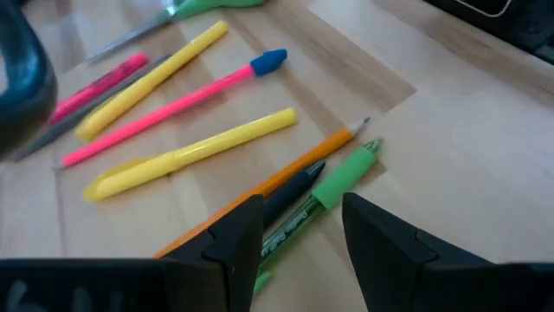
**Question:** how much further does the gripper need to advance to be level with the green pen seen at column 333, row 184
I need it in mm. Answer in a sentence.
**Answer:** In the pointing direction, the distance still to close between the jaws and the green pen seen at column 333, row 184 is 24 mm.

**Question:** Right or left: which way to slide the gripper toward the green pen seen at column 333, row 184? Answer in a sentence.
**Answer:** Relative to the gripper, the green pen seen at column 333, row 184 is on the right.

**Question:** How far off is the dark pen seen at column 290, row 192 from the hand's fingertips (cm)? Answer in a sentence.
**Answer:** Distance from the claw tips to the dark pen seen at column 290, row 192 is estimated at 3.0 cm.

